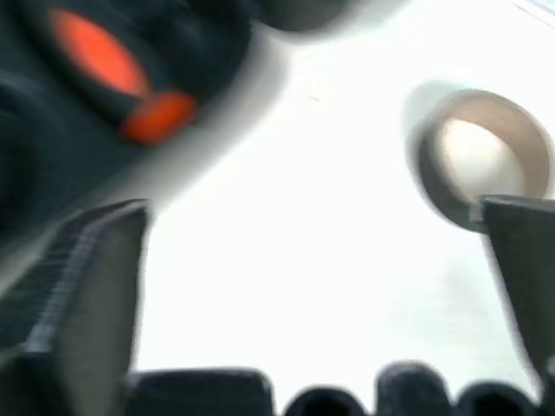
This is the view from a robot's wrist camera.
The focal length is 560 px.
How far into the scene is the surface at (314, 411), counting from the camera? -> 61 millimetres
How far away from the viewer does the surface at (335, 124) sit? -> 193 millimetres
How far apart, point to point, are the surface at (393, 296) and the surface at (517, 165)? -> 71 millimetres
Determine whether the surface at (395, 48) is positioned farther from the camera than the surface at (393, 296). Return a boolean. -> true
Which is farther out, the surface at (517, 165) or the surface at (210, 51)? -> the surface at (517, 165)
what depth is the surface at (359, 161) at -> 191 millimetres
Taking depth into account, what's the distance between the surface at (395, 48) and the surface at (210, 51)? -> 74 millimetres
Estimate the distance that separates the surface at (335, 124) and the surface at (314, 411). -> 143 millimetres
